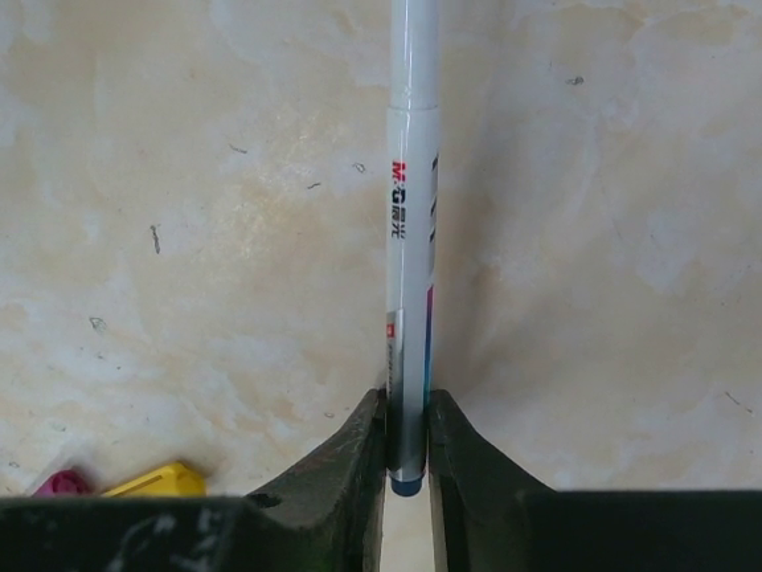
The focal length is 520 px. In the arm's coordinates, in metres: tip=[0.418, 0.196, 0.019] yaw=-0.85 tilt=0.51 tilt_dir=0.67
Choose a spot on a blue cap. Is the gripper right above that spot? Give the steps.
Blue cap: at (404, 489)
Going straight down, the gripper lands at: (410, 392)
Gap right in the image ≈ -0.002 m
Gap up in the image ≈ -0.021 m
Image right, in the arm's axes = (cos(yaw), sin(yaw)) = (cos(-0.85), sin(-0.85)) = (0.660, -0.751)
Image up, in the arm's axes = (-sin(yaw), cos(yaw)) = (0.751, 0.660)
Move = gap right · image right + gap up · image up = -0.002 · (0.660, -0.751) + (-0.021) · (0.751, 0.660) = (-0.017, -0.012) m
Target = tip + move = (0.418, 0.196) + (-0.017, -0.012) = (0.401, 0.184) m
Distance to move = √((-0.017)² + (-0.012)²) = 0.021 m
Lined up (within 0.02 m)? 0.021 ≥ 0.02, so no
